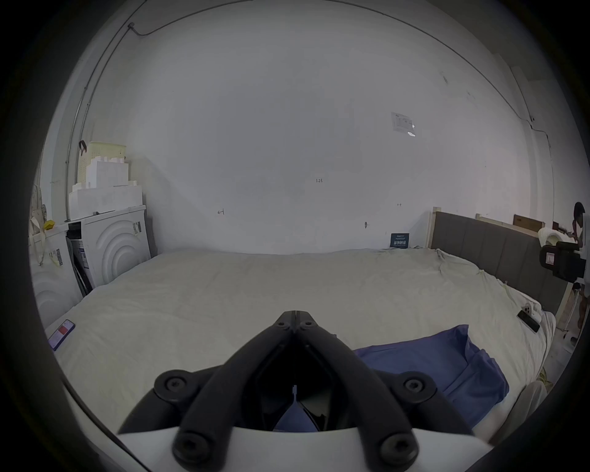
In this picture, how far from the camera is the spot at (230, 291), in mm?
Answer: 623 mm
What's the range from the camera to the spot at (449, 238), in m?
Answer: 0.900 m
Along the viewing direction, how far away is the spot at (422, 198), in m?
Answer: 1.117 m
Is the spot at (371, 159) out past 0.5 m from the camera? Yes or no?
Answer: Yes
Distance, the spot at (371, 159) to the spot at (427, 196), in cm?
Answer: 57.2 cm
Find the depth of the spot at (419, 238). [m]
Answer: 1.190 m
